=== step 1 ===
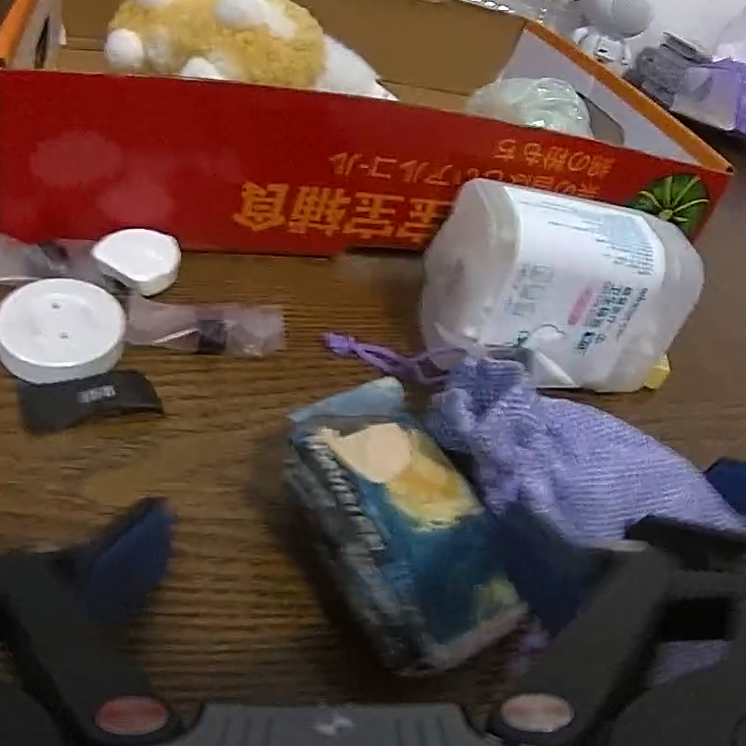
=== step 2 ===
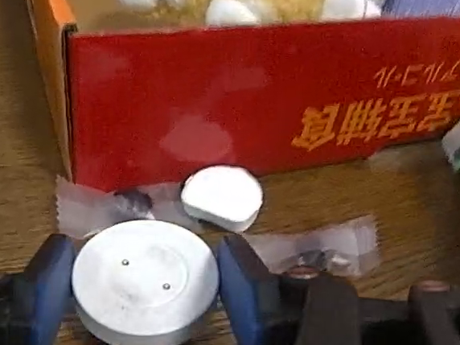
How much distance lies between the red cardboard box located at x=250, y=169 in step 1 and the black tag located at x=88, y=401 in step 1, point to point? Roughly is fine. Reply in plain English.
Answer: roughly 10cm
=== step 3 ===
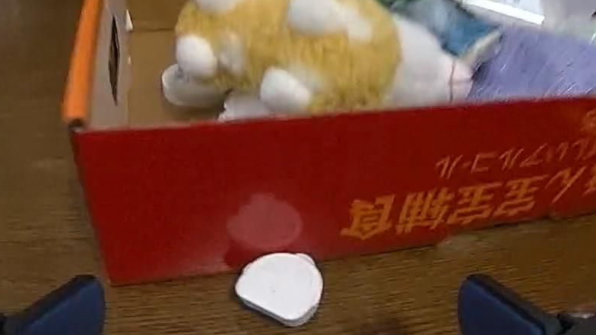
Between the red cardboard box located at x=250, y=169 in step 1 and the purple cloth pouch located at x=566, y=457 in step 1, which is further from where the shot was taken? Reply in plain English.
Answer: That would be the red cardboard box.
